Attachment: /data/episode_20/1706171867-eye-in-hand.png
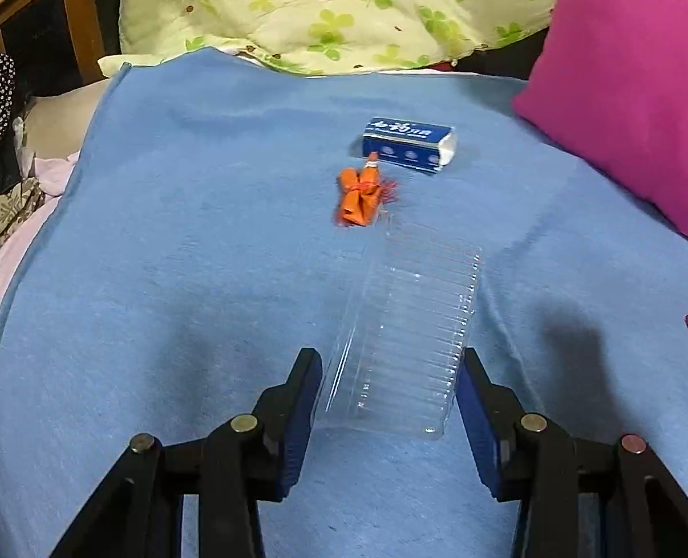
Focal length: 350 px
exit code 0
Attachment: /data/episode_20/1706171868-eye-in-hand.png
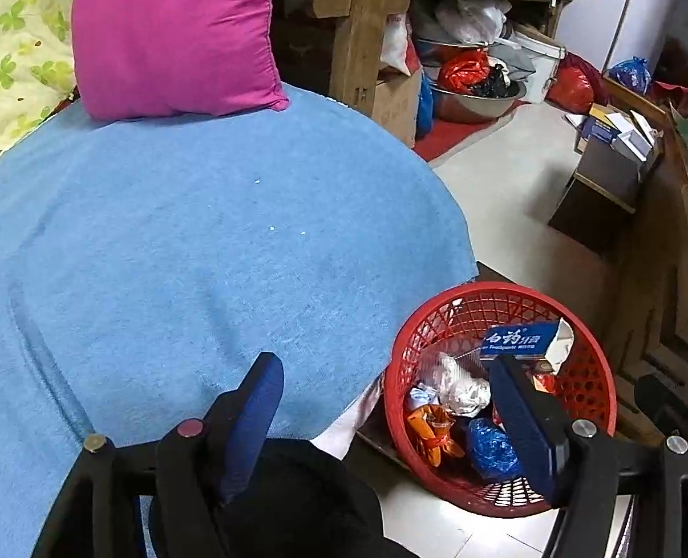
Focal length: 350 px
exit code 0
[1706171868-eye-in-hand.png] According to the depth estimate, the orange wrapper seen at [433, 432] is 33 cm from the camera.
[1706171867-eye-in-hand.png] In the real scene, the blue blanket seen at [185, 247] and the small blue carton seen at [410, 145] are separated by 24 cm, point to point.
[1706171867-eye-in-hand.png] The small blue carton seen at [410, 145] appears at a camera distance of 31 cm.
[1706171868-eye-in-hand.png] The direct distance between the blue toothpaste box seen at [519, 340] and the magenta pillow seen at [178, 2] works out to 52 cm.
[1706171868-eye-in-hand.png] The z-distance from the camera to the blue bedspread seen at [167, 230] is 29 cm.
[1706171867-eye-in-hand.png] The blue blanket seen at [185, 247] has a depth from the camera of 31 cm.
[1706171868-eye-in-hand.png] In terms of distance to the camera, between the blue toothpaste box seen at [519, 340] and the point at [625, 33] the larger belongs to the point at [625, 33].
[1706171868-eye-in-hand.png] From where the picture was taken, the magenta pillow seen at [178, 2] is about 26 cm away.
